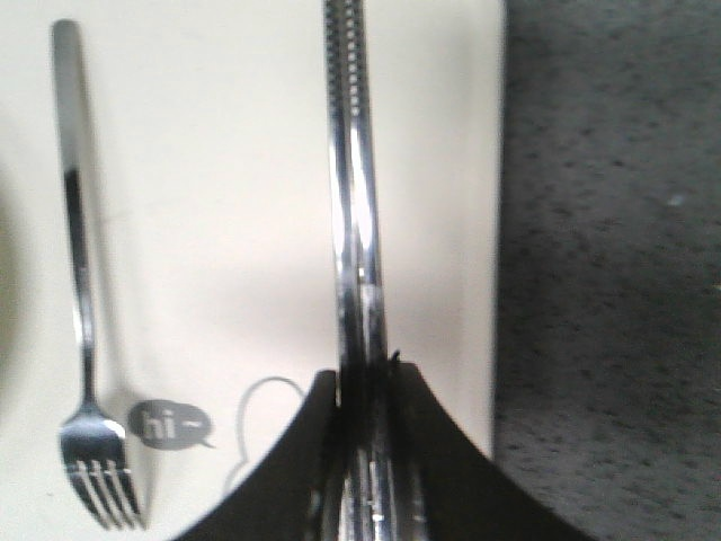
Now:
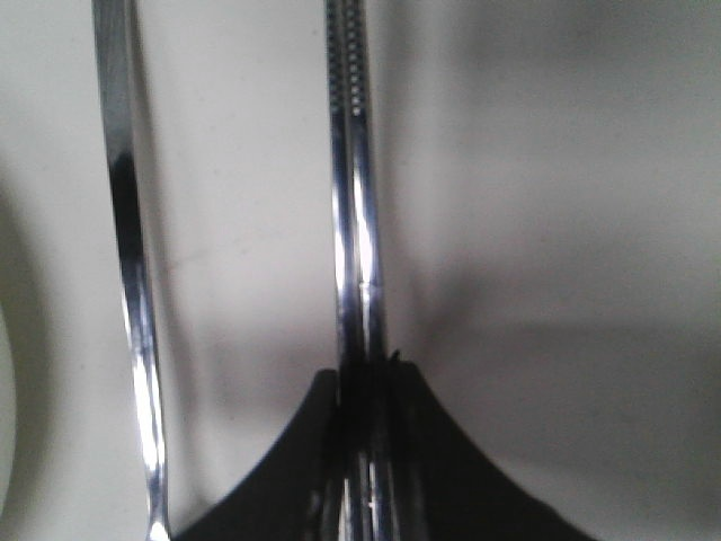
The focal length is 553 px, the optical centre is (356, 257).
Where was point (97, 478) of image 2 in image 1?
[47, 372]
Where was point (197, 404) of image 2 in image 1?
[119, 318]
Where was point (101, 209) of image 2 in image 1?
[56, 182]
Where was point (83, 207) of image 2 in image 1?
[43, 181]
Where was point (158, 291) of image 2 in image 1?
[93, 239]
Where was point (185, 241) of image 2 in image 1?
[113, 205]
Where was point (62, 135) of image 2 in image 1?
[30, 132]
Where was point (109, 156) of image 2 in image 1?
[62, 145]
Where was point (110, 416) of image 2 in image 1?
[58, 327]
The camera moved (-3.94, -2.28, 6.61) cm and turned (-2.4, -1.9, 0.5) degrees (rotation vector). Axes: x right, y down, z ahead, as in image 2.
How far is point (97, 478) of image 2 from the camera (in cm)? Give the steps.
Match in image 1: (47, 372)
Lens distortion: small
Corrected for the turn = (47, 372) rotated by (2.4, 1.9, -0.5) degrees = (74, 349)
Disparity in y = 349 - 478 = -129 px
Pixels from centre = 349 - 257 = 92 px
Depth = (focal length · move down - pixels from centre · move ahead) / disparity = (553 · (-2.28) - 92 · 6.61) / (-129) = (-1260.84 - 608.12) / (-129) = -1868.96 / (-129) = 14.5 cm
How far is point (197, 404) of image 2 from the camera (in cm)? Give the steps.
Match in image 1: (119, 318)
Lens distortion: small
Corrected for the turn = (119, 318) rotated by (2.4, 1.9, -0.5) degrees = (142, 296)
Disparity in y = 296 - 404 = -108 px
Pixels from centre = 296 - 257 = 39 px
Depth = (focal length · move down - pixels from centre · move ahead) / disparity = (553 · (-2.28) - 39 · 6.61) / (-108) = (-1260.84 - 257.79) / (-108) = -1518.63 / (-108) = 14.1 cm
